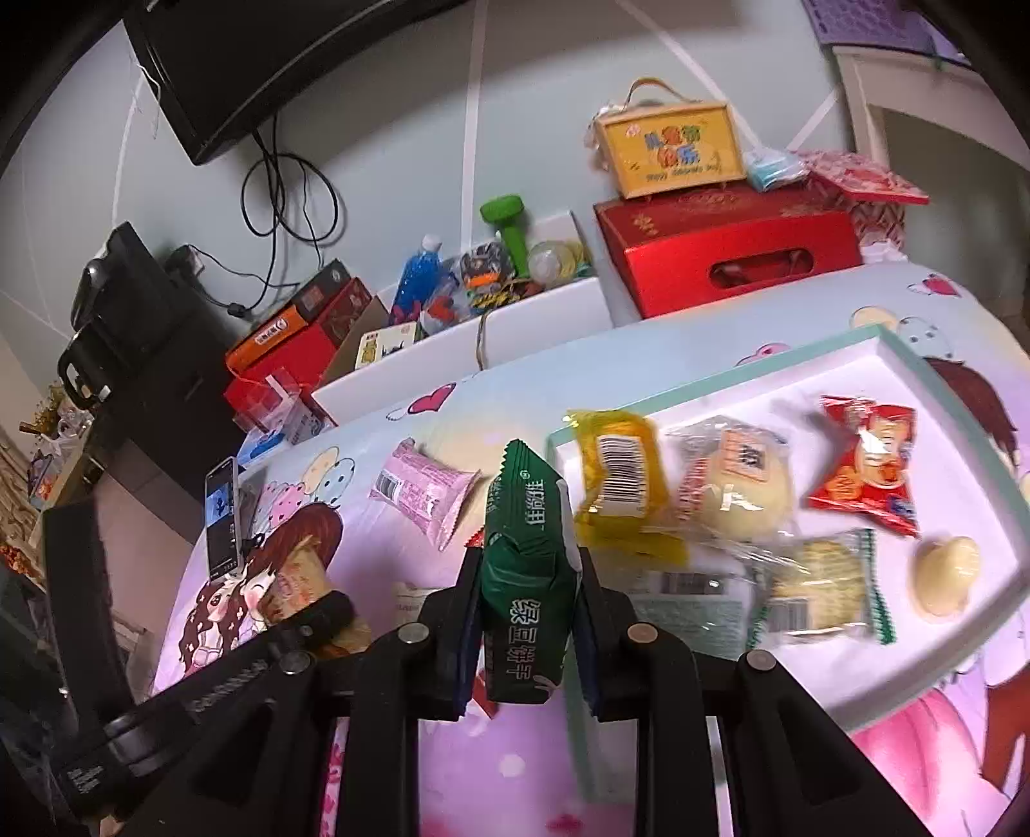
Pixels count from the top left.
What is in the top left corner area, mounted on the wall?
It is a large black flat screen that looks like a TV.
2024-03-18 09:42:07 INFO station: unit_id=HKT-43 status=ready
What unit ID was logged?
The logged unit ID is HKT-43.
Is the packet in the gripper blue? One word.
Green
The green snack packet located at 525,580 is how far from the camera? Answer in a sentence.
The green snack packet located at 525,580 sits about 91 millimetres away.
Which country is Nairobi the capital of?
Kenya
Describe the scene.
A black gripper holds a green snack packet above a table with a colorful cartoon cover. More wrapped snacks lie on the table and in a shallow white tray with a pale green rim. Boxes and a white bin of odds and ends stand along the wall behind.
